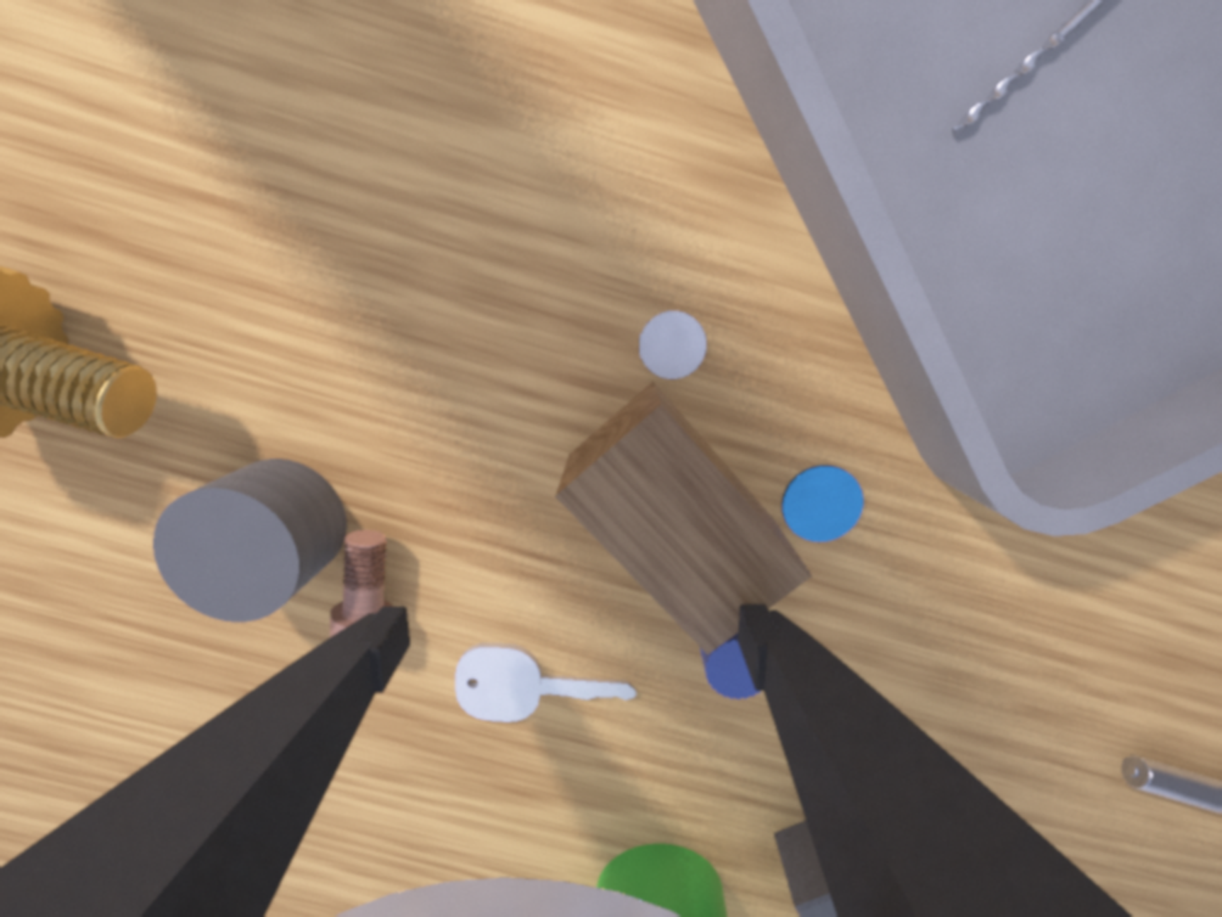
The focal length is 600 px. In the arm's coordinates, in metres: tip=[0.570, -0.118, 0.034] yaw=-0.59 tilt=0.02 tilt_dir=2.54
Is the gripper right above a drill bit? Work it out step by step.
Drill bit: at (1031, 61)
Spot straight below the gripper: (583, 556)
Error right in the image ≈ 0.113 m
Error up in the image ≈ 0.135 m
Image right, in the arm's axes = (cos(yaw), sin(yaw)) = (cos(-0.59), sin(-0.59)) = (0.831, -0.556)
Image up, in the arm's axes = (-sin(yaw), cos(yaw)) = (0.556, 0.831)
Move = error right × image right + error up × image up = 0.113 × (0.831, -0.556) + 0.135 × (0.556, 0.831) = (0.169, 0.049) m
Goal = tip + move = (0.570, -0.118) + (0.169, 0.049) = (0.739, -0.069) m
Length of the move = √(0.169² + 0.049²) = 0.176 m
Lined up (within 0.02 m)? 0.176 ≥ 0.02, so no
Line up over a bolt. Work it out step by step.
Bolt: at (360, 579)
Spot straight below the gripper: (583, 556)
Error right in the image ≈ -0.065 m
Error up in the image ≈ -0.002 m
Image right, in the arm's axes = (cos(yaw), sin(yaw)) = (cos(-0.59), sin(-0.59)) = (0.831, -0.556)
Image up, in the arm's axes = (-sin(yaw), cos(yaw)) = (0.556, 0.831)
Move = error right × image right + error up × image up = -0.065 × (0.831, -0.556) + (-0.002) × (0.556, 0.831) = (-0.055, 0.034) m
Goal = tip + move = (0.570, -0.118) + (-0.055, 0.034) = (0.515, -0.084) m
Length of the move = √((-0.055)² + 0.034²) = 0.065 m
Already lined up (within 0.02 m)? 0.065 ≥ 0.02, so no
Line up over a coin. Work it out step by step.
Coin: at (672, 345)
Spot straight below the gripper: (583, 556)
Error right in the image ≈ 0.027 m
Error up in the image ≈ 0.066 m
Image right, in the arm's axes = (cos(yaw), sin(yaw)) = (cos(-0.59), sin(-0.59)) = (0.831, -0.556)
Image up, in the arm's axes = (-sin(yaw), cos(yaw)) = (0.556, 0.831)
Move = error right × image right + error up × image up = 0.027 × (0.831, -0.556) + 0.066 × (0.556, 0.831) = (0.059, 0.040) m
Goal = tip + move = (0.570, -0.118) + (0.059, 0.040) = (0.629, -0.078) m
Length of the move = √(0.059² + 0.040²) = 0.071 m
Already lined up (within 0.02 m)? 0.071 ≥ 0.02, so no
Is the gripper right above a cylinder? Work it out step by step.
Cylinder: at (250, 539)
Spot straight below the gripper: (583, 556)
Error right in the image ≈ -0.085 m
Error up in the image ≈ 0.018 m
Image right, in the arm's axes = (cos(yaw), sin(yaw)) = (cos(-0.59), sin(-0.59)) = (0.831, -0.556)
Image up, in the arm's axes = (-sin(yaw), cos(yaw)) = (0.556, 0.831)
Move = error right × image right + error up × image up = -0.085 × (0.831, -0.556) + 0.018 × (0.556, 0.831) = (-0.061, 0.062) m
Goal = tip + move = (0.570, -0.118) + (-0.061, 0.062) = (0.509, -0.056) m
Length of the move = √((-0.061)² + 0.062²) = 0.087 m
Lined up (within 0.02 m)? 0.087 ≥ 0.02, so no
